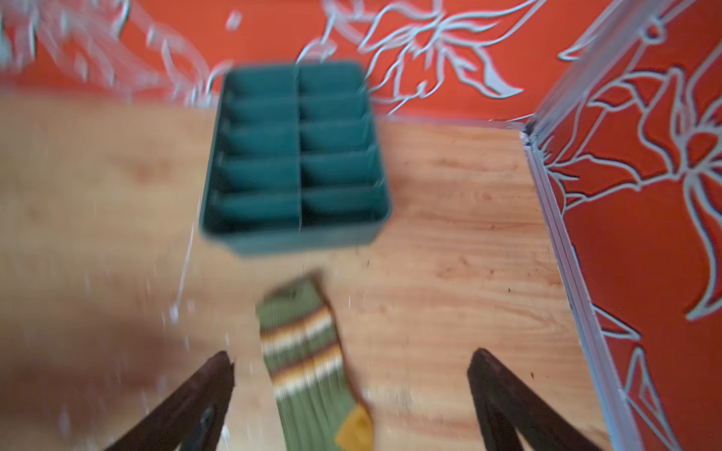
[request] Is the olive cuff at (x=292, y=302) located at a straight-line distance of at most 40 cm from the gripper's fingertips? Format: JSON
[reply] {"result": true}
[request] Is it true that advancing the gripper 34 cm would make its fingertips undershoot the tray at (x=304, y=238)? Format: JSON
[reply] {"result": false}
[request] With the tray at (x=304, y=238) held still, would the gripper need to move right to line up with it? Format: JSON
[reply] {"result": false}
